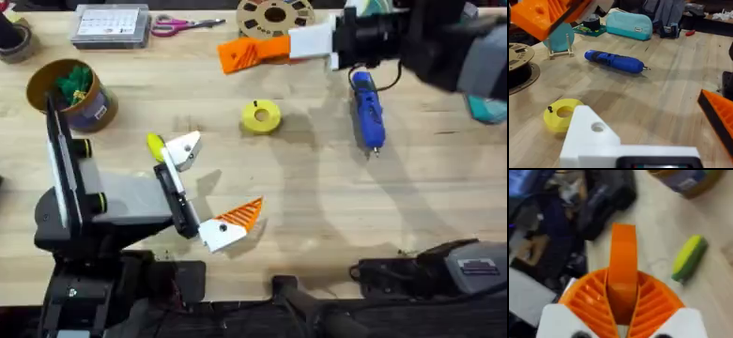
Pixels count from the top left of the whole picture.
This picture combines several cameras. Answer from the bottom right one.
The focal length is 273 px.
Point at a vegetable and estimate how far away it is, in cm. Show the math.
Position in the image: (690, 257)
Endpoints: (677, 280), (700, 235)
Span in the image = √((700 - 677)² + (280 - 235)²) = 51 px
Physical span ≈ 9.3 cm
Depth = focal length · physical span / span in the image = 273 · 9.3 / 51 = 49.8 cm
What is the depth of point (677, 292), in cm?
50.5
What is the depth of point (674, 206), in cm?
64.9
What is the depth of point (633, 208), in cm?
83.1
